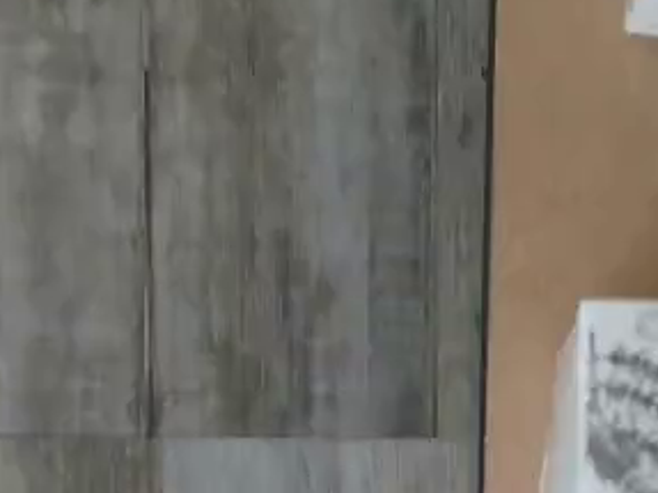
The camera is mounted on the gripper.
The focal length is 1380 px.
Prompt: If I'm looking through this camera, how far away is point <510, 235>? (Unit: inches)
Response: 13.3

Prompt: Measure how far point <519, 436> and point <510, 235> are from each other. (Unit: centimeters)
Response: 5.0

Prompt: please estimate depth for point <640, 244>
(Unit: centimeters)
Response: 33.2

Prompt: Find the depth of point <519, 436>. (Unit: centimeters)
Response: 33.1

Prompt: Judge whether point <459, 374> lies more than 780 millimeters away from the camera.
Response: nope

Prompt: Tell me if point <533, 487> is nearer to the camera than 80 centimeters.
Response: yep

